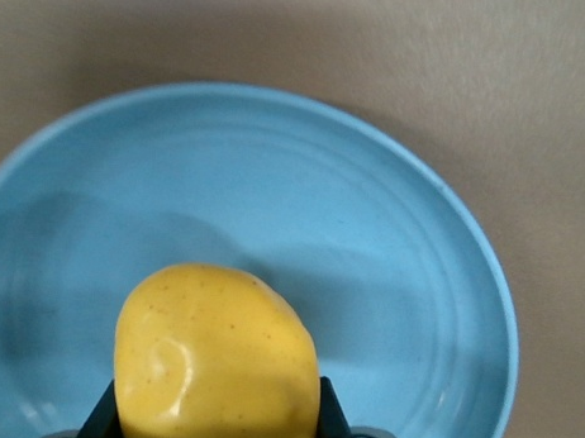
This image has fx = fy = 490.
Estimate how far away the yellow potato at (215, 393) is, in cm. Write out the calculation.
Real size ≈ 5.4 cm
Edge pixels: (115, 393), (319, 393)
Apparent size = 319 - 115 = 204 px
Distance = focal length × real size / apparent size = 490 × 5.4 / 204 = 13.0 cm
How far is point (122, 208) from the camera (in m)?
0.175
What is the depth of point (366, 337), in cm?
18.2
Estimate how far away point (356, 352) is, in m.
0.184
